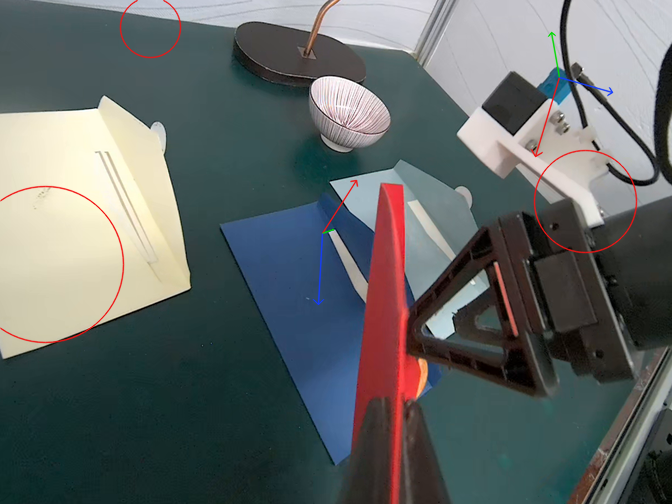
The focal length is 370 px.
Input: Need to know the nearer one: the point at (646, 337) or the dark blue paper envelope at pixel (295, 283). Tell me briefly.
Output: It's the point at (646, 337).
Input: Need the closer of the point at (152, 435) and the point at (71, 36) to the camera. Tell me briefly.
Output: The point at (152, 435) is closer.
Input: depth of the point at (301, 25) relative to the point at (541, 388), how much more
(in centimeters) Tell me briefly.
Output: The point at (301, 25) sits 52.1 cm further back.
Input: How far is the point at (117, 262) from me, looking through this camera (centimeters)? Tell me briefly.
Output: Close to 32.7 cm.
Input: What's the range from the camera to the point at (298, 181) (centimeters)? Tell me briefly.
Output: It's about 44.3 cm away.
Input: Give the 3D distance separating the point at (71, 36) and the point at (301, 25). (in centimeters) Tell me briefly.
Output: It's about 34.0 cm.
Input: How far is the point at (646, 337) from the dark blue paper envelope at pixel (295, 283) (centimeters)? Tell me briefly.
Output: I get 27.9 cm.
